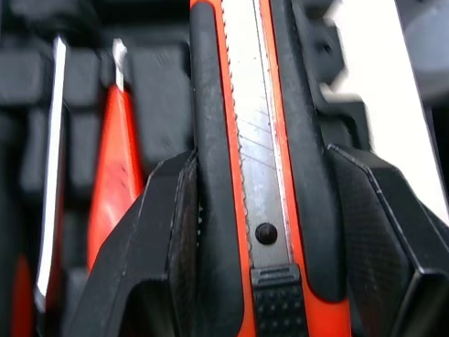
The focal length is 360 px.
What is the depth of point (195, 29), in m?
0.105
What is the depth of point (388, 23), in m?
0.154
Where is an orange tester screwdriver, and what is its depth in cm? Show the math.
Position in the image: (120, 177)
Endpoints: (100, 153), (140, 159)
Size in the image = √((140 - 100)² + (159 - 153)²) = 40 px
Actual size ≈ 1.2 cm
Distance = focal length × actual size / size in the image = 360 × 1.2 / 40 = 10.8 cm
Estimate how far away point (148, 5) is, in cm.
13.1
